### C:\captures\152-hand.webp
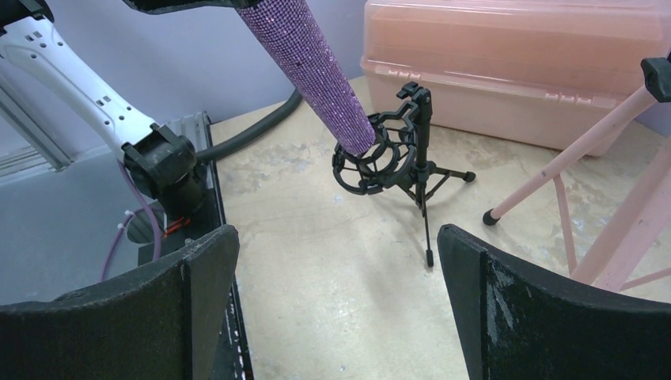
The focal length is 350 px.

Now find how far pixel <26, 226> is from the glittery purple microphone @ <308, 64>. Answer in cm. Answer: 66.6 centimeters
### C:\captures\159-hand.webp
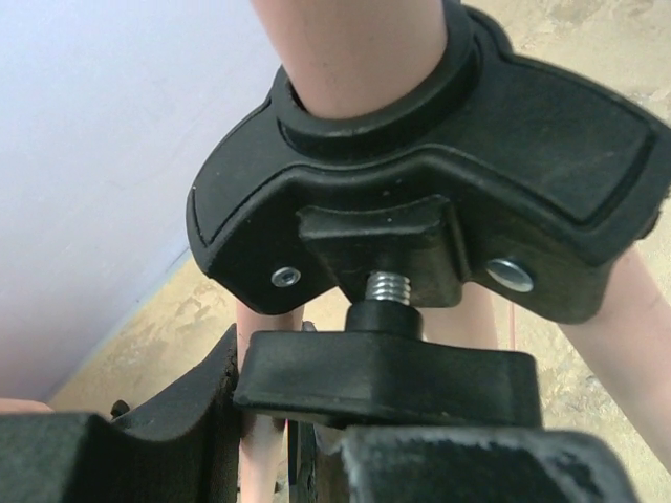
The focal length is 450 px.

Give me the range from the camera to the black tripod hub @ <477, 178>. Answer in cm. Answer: 7.6 centimeters
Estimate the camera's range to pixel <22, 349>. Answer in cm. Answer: 42.6 centimeters
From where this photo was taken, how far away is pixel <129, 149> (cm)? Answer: 41.6 centimeters
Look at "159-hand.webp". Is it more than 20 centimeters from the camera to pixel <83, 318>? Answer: yes
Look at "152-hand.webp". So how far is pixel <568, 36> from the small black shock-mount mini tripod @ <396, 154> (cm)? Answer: 30.1 centimeters
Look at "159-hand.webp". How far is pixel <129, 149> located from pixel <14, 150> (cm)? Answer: 9.6 centimeters
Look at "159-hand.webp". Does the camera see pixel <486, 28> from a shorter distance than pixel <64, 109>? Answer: yes
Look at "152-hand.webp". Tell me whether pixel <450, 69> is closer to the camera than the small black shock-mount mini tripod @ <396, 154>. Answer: no
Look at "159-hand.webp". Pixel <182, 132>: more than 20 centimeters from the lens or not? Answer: yes
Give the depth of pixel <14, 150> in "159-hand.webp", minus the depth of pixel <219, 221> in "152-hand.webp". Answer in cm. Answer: -19.8 centimeters
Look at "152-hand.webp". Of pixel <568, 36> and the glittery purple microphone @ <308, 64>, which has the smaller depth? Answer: the glittery purple microphone @ <308, 64>
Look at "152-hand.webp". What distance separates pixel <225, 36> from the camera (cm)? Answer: 68.8 centimeters
